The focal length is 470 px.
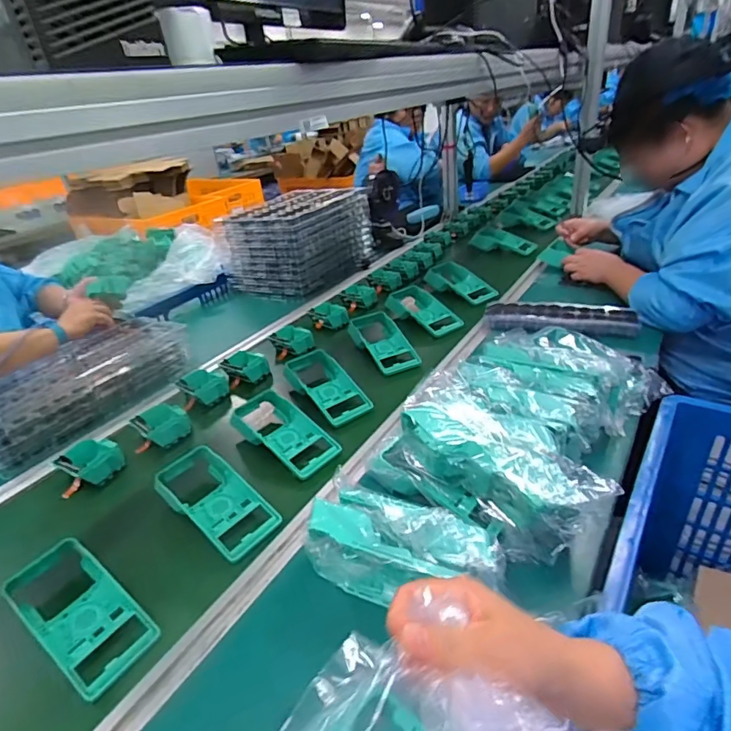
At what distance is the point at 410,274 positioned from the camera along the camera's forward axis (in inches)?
51.90

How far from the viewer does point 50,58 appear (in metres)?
0.33

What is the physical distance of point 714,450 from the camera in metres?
0.70

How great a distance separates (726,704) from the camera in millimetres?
264

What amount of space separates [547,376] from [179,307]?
100.1cm

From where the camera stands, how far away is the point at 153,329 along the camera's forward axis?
997mm

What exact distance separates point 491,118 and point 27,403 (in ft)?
8.37

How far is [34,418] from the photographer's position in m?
0.77

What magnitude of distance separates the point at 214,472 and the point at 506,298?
754 millimetres

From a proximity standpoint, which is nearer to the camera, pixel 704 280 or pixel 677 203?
pixel 704 280

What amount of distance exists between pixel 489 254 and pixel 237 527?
131.6cm

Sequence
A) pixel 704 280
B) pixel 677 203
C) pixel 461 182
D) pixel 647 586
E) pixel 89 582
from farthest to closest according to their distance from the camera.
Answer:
pixel 461 182 → pixel 677 203 → pixel 704 280 → pixel 647 586 → pixel 89 582

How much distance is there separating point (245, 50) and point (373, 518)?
51.6 cm

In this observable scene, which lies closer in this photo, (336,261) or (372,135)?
(336,261)

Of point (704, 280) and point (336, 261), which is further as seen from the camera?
point (336, 261)

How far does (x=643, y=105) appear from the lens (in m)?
0.98

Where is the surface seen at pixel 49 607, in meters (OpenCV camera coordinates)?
(-0.360, 0.275, 0.540)

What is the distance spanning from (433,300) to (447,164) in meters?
0.93

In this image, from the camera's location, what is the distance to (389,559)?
17.91 inches

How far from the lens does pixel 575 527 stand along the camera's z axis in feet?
1.56

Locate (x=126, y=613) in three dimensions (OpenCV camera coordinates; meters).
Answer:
(-0.254, 0.263, 0.504)

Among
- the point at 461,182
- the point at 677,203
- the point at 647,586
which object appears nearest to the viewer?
the point at 647,586

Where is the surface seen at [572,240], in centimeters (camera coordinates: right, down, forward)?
(56.1, -33.9, 128.6)
